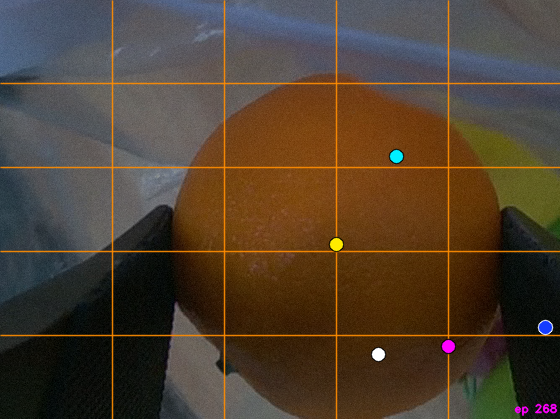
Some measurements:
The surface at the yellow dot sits 0.117 m from the camera.
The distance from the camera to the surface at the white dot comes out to 0.120 m.
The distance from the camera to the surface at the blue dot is 0.110 m.
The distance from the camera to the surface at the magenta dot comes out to 0.124 m.
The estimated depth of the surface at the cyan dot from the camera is 0.121 m.
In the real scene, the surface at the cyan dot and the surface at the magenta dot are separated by 0.037 m, point to point.
